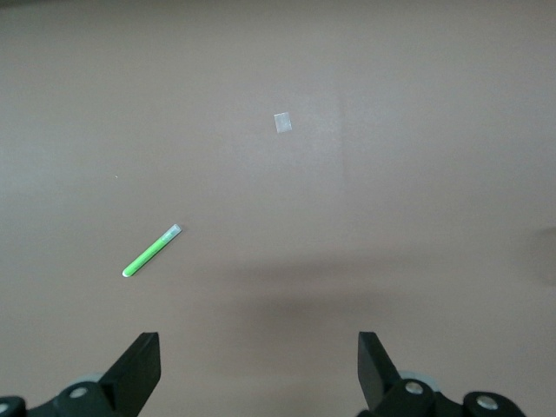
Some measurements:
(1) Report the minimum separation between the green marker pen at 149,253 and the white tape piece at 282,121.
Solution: roughly 233 mm
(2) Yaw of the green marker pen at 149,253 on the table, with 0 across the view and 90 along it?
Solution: roughly 41 degrees
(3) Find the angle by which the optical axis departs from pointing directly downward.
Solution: roughly 8 degrees
